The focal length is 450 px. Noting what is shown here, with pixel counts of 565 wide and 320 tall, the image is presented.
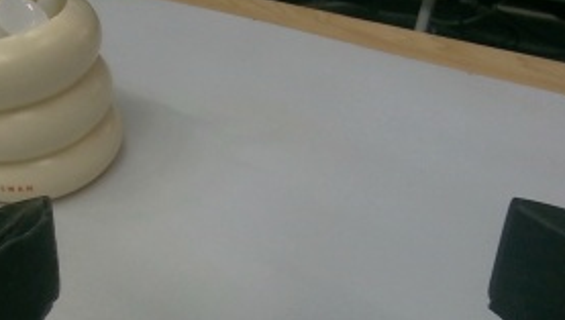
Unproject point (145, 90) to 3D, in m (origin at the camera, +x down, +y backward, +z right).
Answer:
(-0.055, -0.342, -0.108)

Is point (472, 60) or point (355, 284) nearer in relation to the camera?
point (355, 284)

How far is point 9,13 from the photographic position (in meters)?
0.196

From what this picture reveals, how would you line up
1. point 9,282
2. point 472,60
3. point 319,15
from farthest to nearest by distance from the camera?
1. point 319,15
2. point 472,60
3. point 9,282

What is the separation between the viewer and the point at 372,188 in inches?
10.79

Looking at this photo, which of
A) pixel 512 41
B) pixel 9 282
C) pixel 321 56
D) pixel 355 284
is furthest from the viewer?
pixel 512 41

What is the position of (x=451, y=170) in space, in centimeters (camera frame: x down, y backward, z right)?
(0.7, -29.1, 10.4)

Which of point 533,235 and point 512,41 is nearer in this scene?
point 533,235

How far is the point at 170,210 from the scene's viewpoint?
0.816 feet

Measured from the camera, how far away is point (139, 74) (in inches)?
14.22

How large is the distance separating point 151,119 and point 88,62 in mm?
95

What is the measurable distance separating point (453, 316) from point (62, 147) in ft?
0.703

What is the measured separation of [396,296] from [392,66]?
0.225m

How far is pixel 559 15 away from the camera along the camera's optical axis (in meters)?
1.888

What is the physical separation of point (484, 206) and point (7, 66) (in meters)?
0.262

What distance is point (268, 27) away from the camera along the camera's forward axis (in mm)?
435

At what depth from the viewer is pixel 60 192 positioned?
0.239 metres

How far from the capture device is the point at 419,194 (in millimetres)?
273

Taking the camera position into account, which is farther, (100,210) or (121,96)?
(121,96)

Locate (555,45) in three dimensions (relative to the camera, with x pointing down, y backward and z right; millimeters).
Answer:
(-429, -1846, 1026)

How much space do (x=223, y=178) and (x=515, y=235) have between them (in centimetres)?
20.5

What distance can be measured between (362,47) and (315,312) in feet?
0.889

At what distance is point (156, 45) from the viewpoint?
0.399 m
